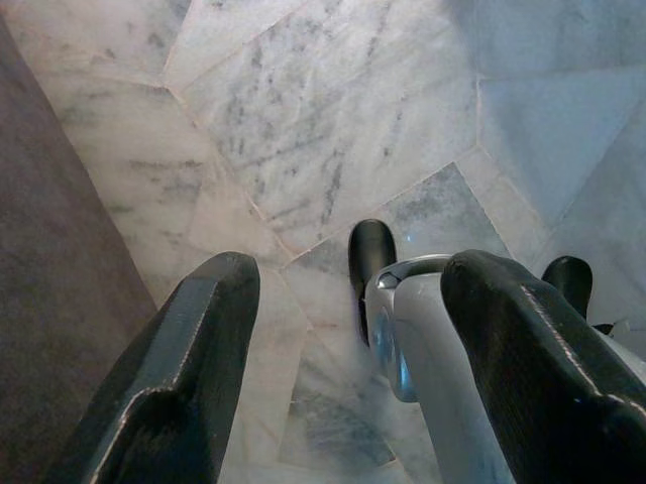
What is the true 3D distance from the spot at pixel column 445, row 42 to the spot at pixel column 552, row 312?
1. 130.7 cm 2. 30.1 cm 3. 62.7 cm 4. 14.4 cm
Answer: 3
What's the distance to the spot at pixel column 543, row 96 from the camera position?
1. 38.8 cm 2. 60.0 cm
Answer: 2
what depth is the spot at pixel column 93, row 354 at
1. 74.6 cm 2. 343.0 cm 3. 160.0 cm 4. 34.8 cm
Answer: 4
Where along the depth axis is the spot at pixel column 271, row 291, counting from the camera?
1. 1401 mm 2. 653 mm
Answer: 2
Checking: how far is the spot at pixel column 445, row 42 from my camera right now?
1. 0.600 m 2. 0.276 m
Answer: 1
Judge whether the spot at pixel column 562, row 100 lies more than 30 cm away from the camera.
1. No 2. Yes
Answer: 2
